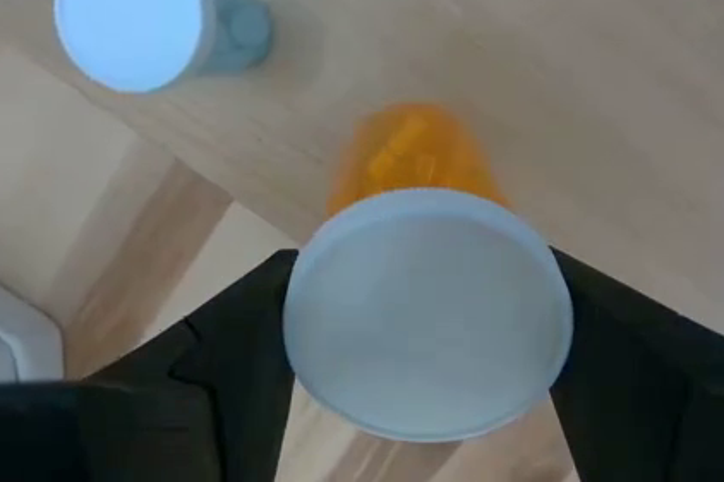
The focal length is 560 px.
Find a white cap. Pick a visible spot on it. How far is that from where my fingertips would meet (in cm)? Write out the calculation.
Where the fingertips would meet: at (410, 276), depth ≈ 11.0 cm
White cap: at (431, 325), depth ≈ 8.3 cm
Forward = object depth - fingertip depth = 8.3 - 11.0 = -2.7 cm
Right of the fingertips ≈ 0.1 cm
Down from the fingertips ≈ 0.3 cm
Distance = √(forward² + right² + down²) = √((-2.7)² + 0.1² + 0.3²) = 2.7 cm
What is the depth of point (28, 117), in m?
0.210
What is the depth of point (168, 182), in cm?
21.2
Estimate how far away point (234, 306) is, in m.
0.080
